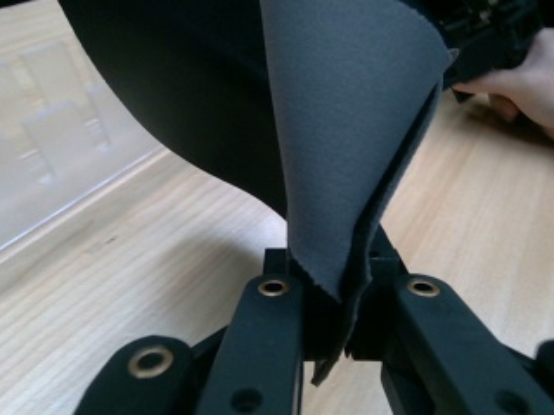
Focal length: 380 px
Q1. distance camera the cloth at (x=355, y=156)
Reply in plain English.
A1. 7.5 cm, roughly.

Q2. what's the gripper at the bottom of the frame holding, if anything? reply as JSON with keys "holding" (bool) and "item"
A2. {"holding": true, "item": "dark grey fabric-like sheet"}

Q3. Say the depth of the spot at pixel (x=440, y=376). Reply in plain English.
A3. The spot at pixel (x=440, y=376) sits about 5.6 cm away.

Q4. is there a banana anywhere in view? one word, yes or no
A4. No

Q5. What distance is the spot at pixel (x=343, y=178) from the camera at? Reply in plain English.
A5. Roughly 7.7 cm from the viewpoint.

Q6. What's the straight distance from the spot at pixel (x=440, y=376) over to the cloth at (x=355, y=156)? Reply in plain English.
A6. ~4.1 cm

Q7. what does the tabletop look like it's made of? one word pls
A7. Wood

